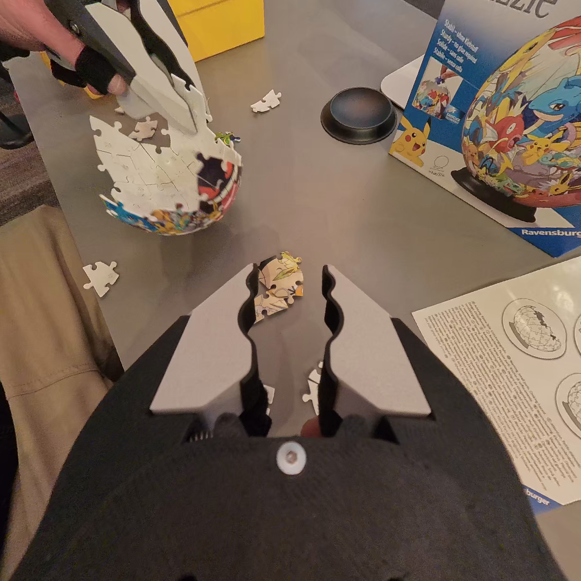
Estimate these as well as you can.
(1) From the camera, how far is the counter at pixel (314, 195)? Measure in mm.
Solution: Around 263 mm.
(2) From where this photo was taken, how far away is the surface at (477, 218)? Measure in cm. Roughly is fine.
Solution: Around 24 cm.
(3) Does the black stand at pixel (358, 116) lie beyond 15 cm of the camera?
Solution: Yes.
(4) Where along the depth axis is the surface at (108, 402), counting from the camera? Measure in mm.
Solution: Around 63 mm.
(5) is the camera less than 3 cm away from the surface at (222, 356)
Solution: No.
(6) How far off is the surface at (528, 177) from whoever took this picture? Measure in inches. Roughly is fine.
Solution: Around 8 in.
